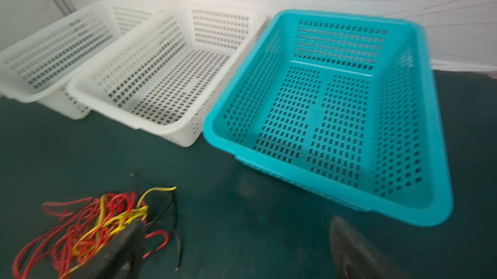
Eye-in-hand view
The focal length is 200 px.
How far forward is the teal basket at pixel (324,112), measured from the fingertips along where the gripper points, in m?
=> About 0.281 m.
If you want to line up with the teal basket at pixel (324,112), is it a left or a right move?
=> Right.
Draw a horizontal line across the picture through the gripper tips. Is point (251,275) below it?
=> Yes.
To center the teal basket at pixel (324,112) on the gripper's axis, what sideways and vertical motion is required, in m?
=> 0.176 m right, then 0.078 m down.
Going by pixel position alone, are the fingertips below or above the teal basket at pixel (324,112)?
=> Below.
